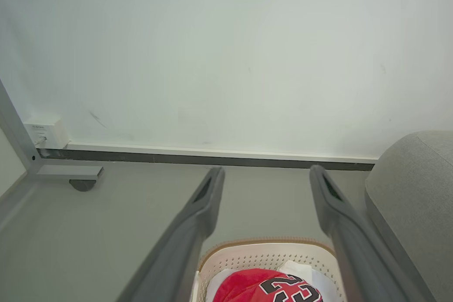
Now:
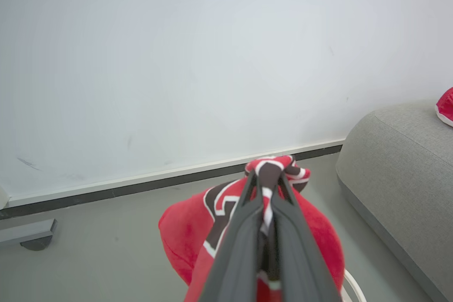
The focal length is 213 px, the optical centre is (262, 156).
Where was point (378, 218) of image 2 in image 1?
[399, 239]
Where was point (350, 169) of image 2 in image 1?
[381, 185]
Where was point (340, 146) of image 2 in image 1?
[372, 165]
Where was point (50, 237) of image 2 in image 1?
[94, 181]
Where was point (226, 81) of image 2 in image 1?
[277, 78]
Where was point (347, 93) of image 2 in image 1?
[392, 112]
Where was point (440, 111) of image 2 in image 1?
out of view
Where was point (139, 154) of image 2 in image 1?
[185, 129]
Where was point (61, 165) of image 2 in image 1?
[118, 123]
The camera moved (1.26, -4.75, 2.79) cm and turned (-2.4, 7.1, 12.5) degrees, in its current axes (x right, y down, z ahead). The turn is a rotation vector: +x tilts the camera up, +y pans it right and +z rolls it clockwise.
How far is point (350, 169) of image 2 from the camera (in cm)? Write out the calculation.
Same point in image 1: (381, 185)
Lens distortion: small
Without the rotation = (381, 185) rotated by (2.4, -7.1, -12.5) degrees = (351, 153)
Disparity in y = 153 - 169 = -16 px
Pixels from centre = 153 - 156 = -3 px
Depth = (focal length * move down - pixels from centre * move ahead) / disparity = (213 * (-4.75) - (-3) * 2.79) / (-16) = (-1011.75 - (-8.37)) / (-16) = -1003.38 / (-16) = 62.7 cm
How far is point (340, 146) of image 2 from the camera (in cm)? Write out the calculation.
Same point in image 1: (372, 165)
Lens distortion: small
Without the rotation = (372, 165) rotated by (2.4, -7.1, -12.5) degrees = (339, 136)
Disparity in y = 136 - 146 = -10 px
Pixels from centre = 136 - 156 = -20 px
Depth = (focal length * move down - pixels from centre * move ahead) / disparity = (213 * (-4.75) - (-20) * 2.79) / (-10) = (-1011.75 - (-55.8)) / (-10) = -955.95 / (-10) = 95.6 cm
